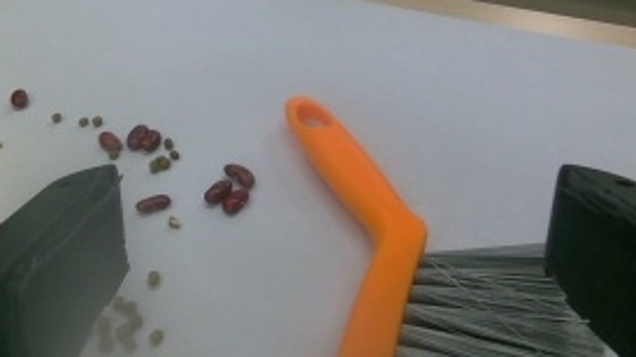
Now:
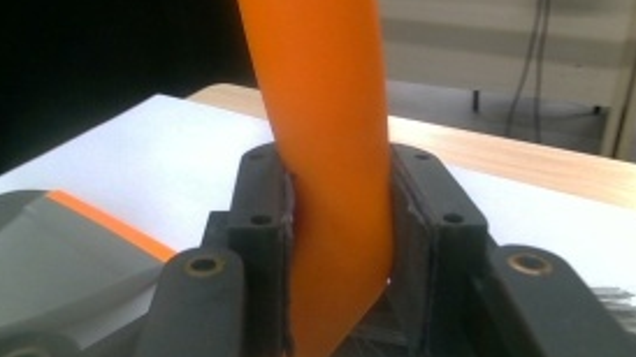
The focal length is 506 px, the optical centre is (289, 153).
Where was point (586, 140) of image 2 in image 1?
hidden
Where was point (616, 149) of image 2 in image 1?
hidden
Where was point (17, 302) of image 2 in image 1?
out of view
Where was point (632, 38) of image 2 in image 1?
out of view
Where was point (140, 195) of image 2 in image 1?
out of view
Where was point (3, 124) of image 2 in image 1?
out of view
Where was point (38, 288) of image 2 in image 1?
out of view
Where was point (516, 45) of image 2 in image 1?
out of view
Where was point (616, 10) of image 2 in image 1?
out of view
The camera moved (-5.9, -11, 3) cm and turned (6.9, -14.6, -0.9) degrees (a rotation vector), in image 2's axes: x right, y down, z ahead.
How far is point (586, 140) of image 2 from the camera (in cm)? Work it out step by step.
In image 1: hidden, so can't triangulate
Estimated depth: about 150.2 cm
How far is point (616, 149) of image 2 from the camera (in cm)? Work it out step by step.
In image 1: hidden, so can't triangulate
Estimated depth: about 135.7 cm
